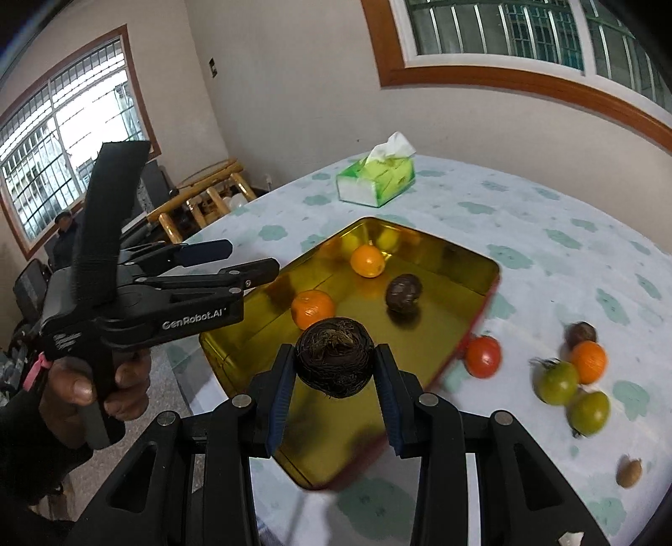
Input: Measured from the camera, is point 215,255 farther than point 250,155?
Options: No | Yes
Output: No
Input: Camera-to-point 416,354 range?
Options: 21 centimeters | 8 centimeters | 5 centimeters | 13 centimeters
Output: 21 centimeters
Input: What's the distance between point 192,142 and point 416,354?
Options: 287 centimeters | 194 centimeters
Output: 287 centimeters
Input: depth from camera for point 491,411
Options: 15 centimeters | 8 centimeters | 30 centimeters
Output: 15 centimeters
